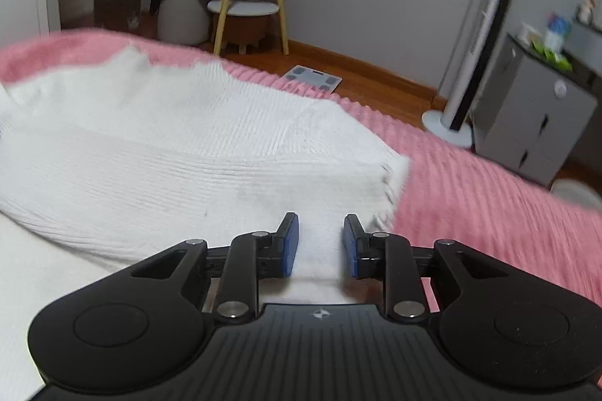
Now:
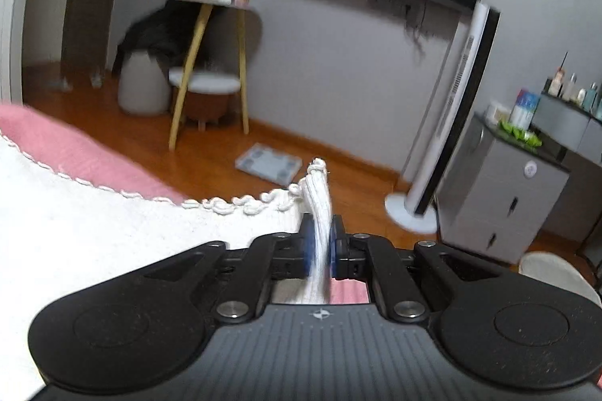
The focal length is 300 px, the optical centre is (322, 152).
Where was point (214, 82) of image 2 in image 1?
[253, 7]
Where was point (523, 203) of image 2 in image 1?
[554, 124]
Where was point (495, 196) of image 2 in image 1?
[526, 113]
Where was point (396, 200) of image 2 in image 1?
[433, 116]
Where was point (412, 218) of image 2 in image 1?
[448, 132]
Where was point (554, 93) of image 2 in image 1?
[585, 21]
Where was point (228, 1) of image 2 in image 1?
out of view
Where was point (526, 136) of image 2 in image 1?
[557, 58]
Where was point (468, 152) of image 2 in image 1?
[500, 70]
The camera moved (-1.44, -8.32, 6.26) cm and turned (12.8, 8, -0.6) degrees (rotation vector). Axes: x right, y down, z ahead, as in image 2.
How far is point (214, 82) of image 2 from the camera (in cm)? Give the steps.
In image 1: (253, 7)
Lens distortion: too large to triangulate
Depth ≈ 140.8 cm
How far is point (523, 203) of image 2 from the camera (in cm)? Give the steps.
In image 1: (554, 124)
Lens distortion: too large to triangulate
Depth ≈ 95.0 cm
